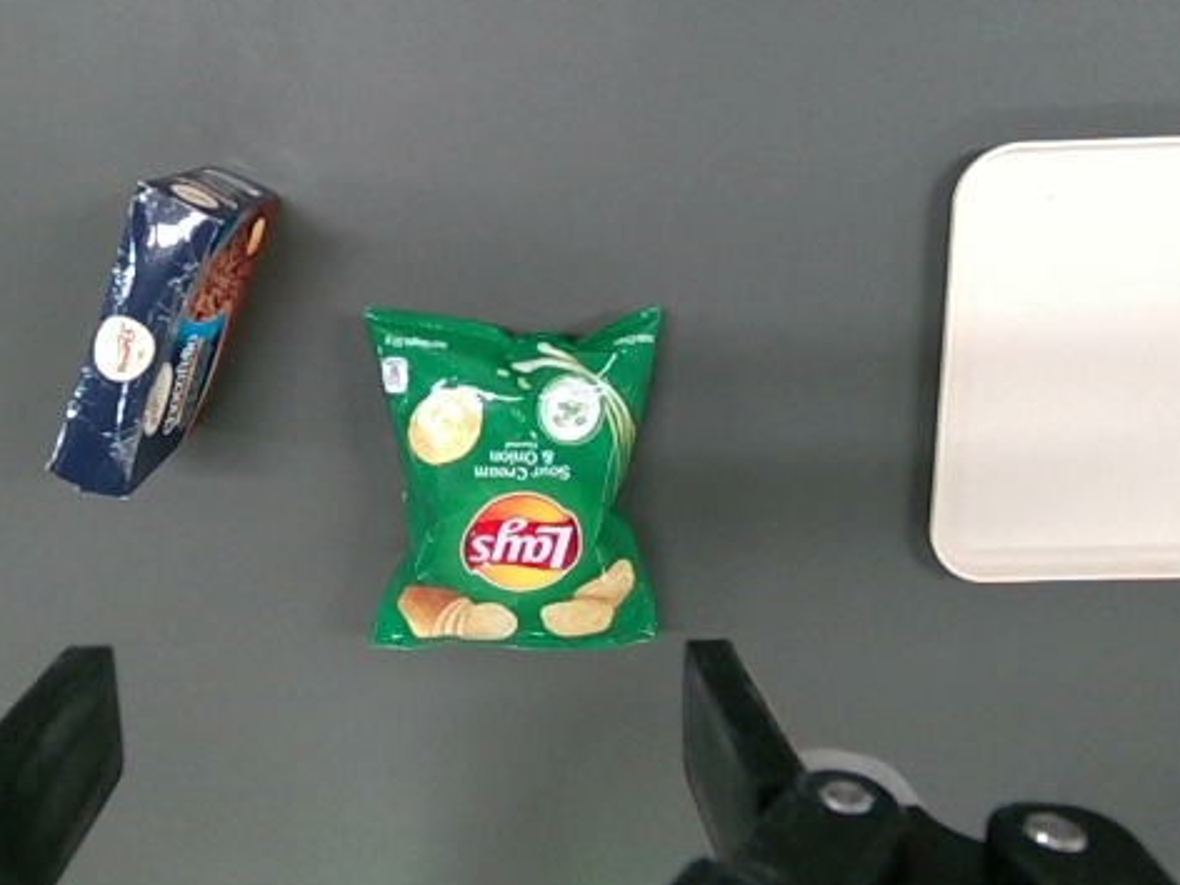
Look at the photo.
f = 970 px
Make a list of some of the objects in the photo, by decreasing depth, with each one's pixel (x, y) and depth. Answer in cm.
green chip bag: [516, 451]; 51.2 cm
dark blue snack box: [191, 243]; 44.7 cm

